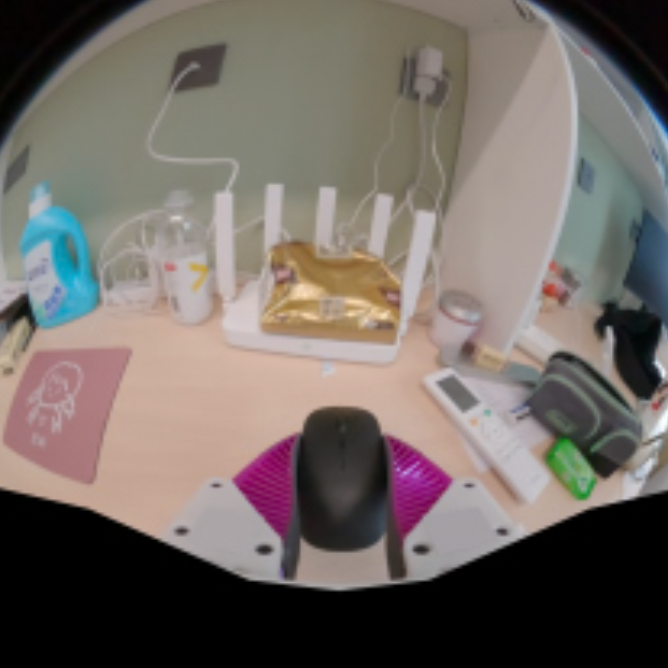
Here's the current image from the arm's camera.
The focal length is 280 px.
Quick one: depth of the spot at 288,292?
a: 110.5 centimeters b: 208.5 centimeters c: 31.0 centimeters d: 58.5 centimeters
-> c: 31.0 centimeters
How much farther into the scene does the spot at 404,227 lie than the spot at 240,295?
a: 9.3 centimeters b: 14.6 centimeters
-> a: 9.3 centimeters
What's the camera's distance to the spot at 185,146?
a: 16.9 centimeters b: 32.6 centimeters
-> b: 32.6 centimeters
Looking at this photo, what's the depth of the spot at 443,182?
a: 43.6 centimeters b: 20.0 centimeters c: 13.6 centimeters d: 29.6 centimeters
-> a: 43.6 centimeters
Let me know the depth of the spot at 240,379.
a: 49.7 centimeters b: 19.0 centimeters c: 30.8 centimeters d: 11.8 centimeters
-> c: 30.8 centimeters
